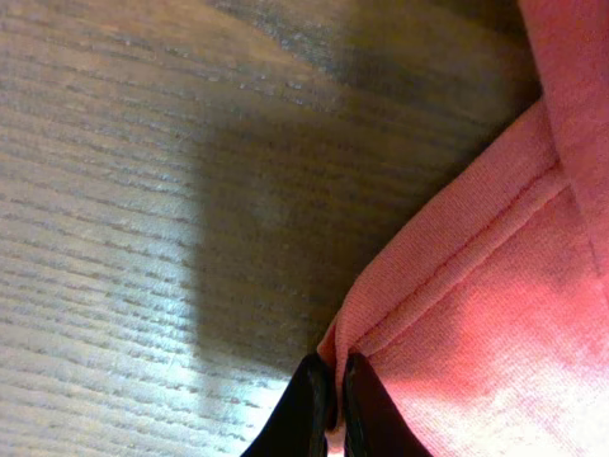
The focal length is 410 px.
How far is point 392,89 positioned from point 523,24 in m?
0.03

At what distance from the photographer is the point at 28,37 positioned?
8.3 cm

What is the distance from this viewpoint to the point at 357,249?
0.295ft

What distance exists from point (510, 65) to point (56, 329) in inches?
4.49

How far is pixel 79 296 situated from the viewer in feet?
0.31

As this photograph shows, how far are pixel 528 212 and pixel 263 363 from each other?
2.65 inches

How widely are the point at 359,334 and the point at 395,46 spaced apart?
60 millimetres

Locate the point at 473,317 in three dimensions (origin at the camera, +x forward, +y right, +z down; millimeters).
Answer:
(85, 36, 19)

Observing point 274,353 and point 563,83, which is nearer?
point 563,83

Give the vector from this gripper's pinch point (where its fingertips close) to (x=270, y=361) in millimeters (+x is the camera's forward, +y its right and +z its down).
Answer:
(2, -14, -3)

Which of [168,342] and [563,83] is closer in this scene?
[563,83]

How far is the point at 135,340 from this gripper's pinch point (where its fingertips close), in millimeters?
46

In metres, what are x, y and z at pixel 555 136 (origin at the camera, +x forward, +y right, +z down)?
(0.076, 0.049, -0.018)

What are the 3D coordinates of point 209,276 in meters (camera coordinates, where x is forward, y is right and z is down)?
(0.093, -0.021, 0.011)

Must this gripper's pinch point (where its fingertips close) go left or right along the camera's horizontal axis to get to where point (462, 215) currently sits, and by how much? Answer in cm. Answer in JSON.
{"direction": "right", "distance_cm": 2.6}

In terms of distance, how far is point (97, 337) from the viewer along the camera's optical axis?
0.321 feet

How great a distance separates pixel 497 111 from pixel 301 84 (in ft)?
0.13

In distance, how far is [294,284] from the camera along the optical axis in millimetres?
92

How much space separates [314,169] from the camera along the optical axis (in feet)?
0.28

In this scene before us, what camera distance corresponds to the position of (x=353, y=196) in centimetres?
8.7

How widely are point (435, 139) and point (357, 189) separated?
19 mm

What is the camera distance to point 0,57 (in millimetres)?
84

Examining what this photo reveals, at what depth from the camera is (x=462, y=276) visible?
0.276 feet
